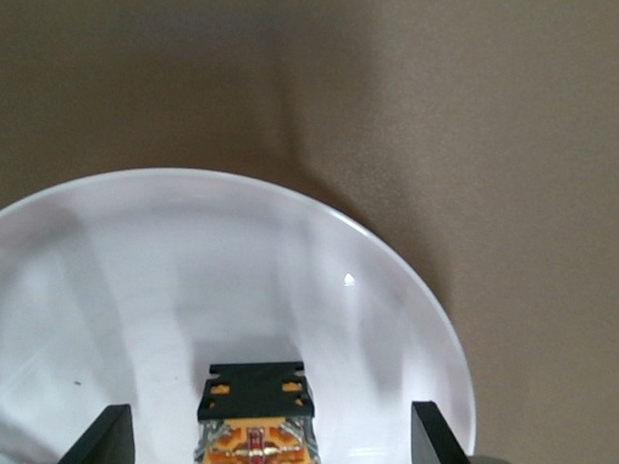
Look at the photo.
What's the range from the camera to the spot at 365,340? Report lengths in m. 0.15
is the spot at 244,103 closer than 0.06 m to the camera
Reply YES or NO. NO
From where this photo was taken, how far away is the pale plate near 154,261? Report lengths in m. 0.14
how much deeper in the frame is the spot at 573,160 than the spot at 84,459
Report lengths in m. 0.03
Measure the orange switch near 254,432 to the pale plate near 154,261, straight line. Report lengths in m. 0.06
